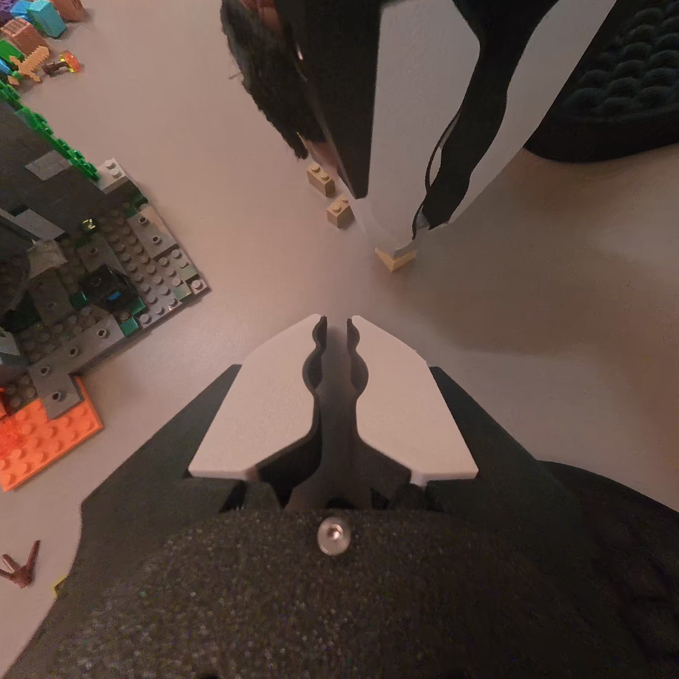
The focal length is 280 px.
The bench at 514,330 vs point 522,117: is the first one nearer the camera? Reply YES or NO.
NO

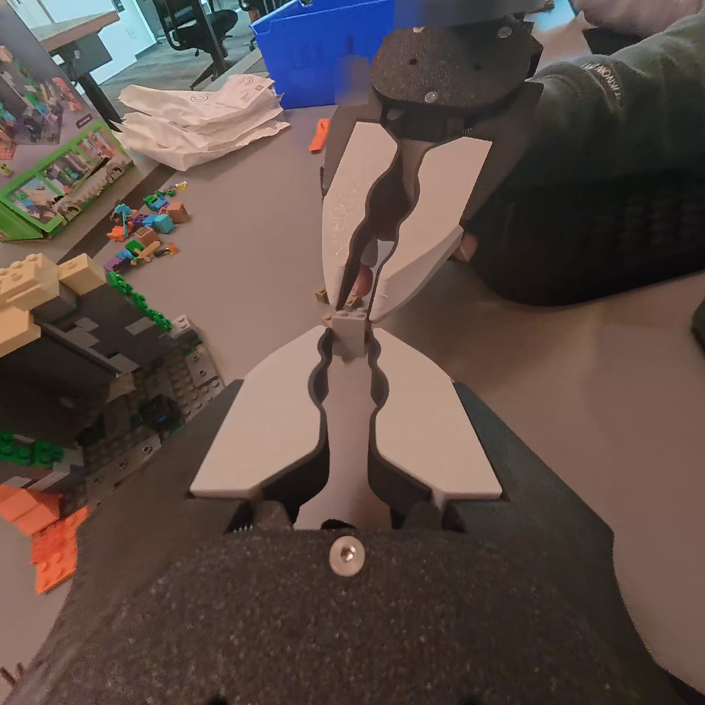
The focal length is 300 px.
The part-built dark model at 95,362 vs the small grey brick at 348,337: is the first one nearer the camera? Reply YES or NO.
NO

